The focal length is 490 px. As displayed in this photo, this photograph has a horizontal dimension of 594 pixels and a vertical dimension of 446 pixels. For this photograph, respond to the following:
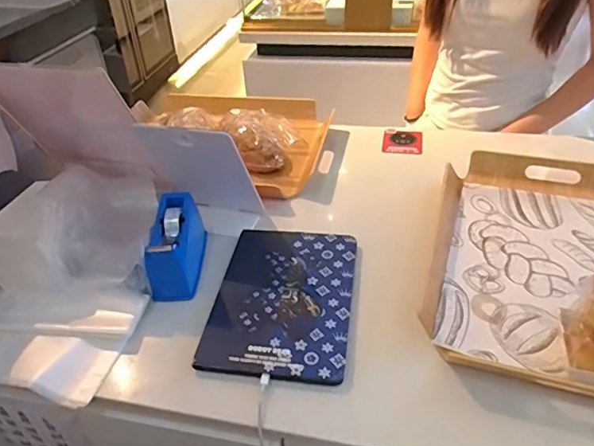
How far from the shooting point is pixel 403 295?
0.623m

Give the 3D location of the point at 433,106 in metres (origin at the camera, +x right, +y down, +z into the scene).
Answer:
(0.294, -0.251, 1.051)

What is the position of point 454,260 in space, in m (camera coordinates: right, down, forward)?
(0.214, 0.050, 0.670)

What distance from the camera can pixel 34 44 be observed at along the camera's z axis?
2.466 ft

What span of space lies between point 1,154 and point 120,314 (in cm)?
31.7

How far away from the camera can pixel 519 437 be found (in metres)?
0.498

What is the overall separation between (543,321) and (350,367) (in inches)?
9.45

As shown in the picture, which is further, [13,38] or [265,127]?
[265,127]

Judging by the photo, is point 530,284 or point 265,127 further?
point 265,127

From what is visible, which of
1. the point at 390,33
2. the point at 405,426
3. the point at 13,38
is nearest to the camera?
the point at 405,426

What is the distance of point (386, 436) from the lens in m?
0.495

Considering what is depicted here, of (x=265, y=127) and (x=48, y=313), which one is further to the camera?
(x=265, y=127)

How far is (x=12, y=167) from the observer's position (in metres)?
0.726

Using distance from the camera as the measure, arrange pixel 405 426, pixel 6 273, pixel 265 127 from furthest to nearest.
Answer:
pixel 265 127
pixel 6 273
pixel 405 426

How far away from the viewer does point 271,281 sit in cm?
64.7

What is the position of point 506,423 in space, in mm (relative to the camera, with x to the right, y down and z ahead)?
(214, 204, 507)

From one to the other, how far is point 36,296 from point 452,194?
1.999 feet

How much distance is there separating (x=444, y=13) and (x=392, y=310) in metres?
0.626

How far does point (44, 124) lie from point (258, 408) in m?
0.540

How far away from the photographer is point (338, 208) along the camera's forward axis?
799 millimetres

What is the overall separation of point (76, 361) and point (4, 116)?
403 millimetres

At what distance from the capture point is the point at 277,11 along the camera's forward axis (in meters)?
2.247

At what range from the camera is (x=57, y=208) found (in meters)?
0.619
